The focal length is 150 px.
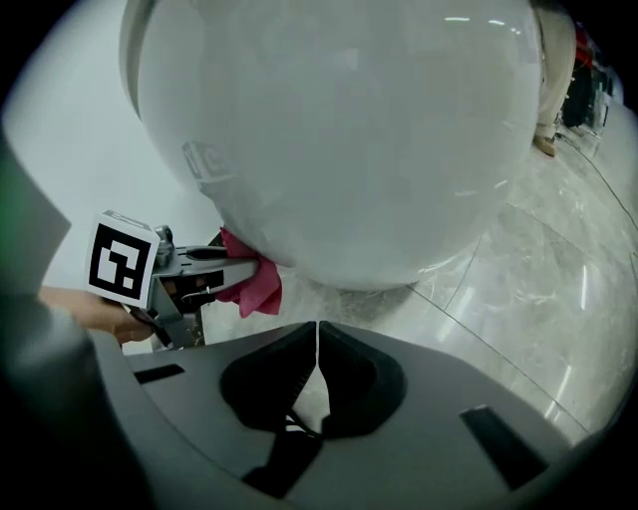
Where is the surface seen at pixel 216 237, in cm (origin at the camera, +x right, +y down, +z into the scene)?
(-51.8, -7.5, 66.8)

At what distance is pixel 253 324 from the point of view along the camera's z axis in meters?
0.412

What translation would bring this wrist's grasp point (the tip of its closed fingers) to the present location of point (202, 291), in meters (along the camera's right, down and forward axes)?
(-0.130, -0.008, 0.040)

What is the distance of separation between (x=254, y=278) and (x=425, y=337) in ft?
1.074

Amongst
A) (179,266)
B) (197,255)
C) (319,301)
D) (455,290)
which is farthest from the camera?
(319,301)

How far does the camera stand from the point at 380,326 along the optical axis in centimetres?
28.4

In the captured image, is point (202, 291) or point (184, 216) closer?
point (202, 291)

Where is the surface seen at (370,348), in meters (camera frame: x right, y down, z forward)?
(0.025, 0.048, 0.066)

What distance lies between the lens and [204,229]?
615 mm

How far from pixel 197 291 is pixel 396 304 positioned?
0.344 metres

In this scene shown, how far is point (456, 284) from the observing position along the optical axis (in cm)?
25.2

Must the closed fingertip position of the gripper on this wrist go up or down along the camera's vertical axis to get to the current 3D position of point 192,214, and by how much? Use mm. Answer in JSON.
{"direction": "up", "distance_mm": 223}

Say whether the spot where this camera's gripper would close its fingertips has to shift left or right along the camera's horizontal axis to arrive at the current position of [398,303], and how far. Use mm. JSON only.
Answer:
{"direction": "right", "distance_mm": 173}

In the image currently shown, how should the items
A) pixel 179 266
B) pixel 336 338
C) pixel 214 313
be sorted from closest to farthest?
pixel 336 338, pixel 179 266, pixel 214 313

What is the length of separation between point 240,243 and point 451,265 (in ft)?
1.354

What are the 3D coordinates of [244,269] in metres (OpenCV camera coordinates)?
(-0.100, 0.022, 0.186)

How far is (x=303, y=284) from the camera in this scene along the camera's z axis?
0.418 meters

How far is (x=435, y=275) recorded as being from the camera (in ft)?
0.925

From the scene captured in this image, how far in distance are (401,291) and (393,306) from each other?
3.8cm

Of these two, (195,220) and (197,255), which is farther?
(195,220)

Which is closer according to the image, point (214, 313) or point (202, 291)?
point (202, 291)

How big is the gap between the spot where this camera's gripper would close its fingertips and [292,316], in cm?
30.1

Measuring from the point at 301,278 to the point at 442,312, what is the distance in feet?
1.170

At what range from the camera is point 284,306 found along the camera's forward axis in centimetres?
40.4

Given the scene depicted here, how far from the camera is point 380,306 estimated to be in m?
0.304

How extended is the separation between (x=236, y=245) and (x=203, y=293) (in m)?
0.075

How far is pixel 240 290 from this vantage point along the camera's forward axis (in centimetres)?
19.6
